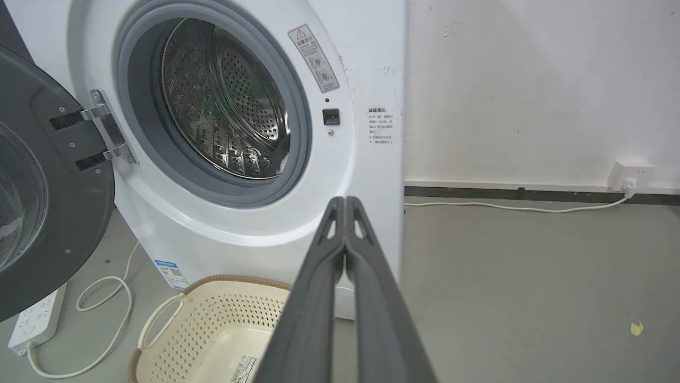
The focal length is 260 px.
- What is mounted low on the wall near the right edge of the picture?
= It is a white electrical outlet with a white cord plugged into it.
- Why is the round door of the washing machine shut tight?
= It isn't shut; the door is swung wide open to the left.
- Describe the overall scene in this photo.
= A white front-loading washing machine stands on a grey floor against a pale wall, with its door open and its metal drum visible. A cream perforated basket sits on the floor in front of it, and white cables run along the floor on both sides. Two dark gripper fingers reach up from the bottom of the picture.
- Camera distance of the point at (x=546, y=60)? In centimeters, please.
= 67.0
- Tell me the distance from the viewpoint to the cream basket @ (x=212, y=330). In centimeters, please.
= 59.2
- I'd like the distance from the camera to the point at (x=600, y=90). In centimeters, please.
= 67.0
